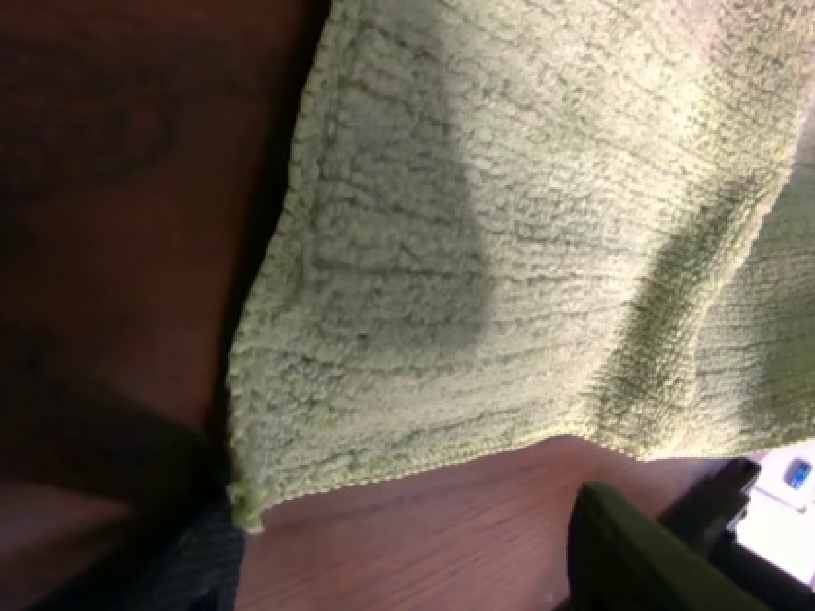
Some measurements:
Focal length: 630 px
From the wrist camera, does the cloth seen at (576, 92) show up left or right of the gripper?
Right.
In the wrist camera's image, what's the vertical gap between the cloth seen at (576, 92) and the gripper's pointing direction? Measure in meters.
About 0.053 m up.
What's the forward offset of the cloth seen at (576, 92) from the fingertips along the tool axis? Measure in meters.
The cloth seen at (576, 92) is 0.054 m ahead.
